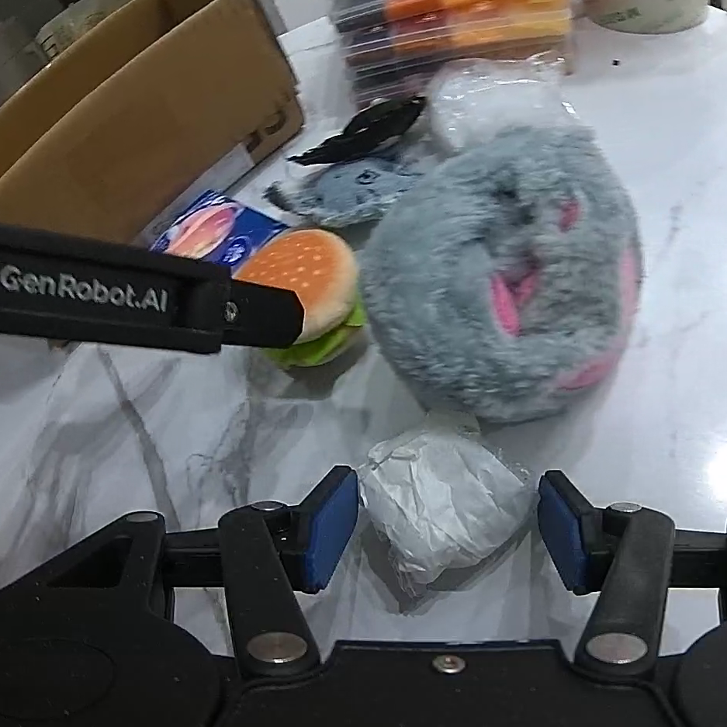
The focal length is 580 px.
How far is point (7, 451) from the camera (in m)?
0.241
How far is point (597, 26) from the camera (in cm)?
31.3
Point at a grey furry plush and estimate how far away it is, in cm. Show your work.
Location: (490, 216)
Opposite edges: (387, 357), (632, 206)
Apparent span = sqrt((632 - 387)^2 + (357 - 206)^2) = 288 px
Real span ≈ 7.8 cm
Depth = focal length * real span / apparent span = 580 * 7.8 / 288 = 15.7 cm
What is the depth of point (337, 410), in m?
0.204
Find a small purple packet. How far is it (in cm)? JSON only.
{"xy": [214, 230], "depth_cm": 24.8}
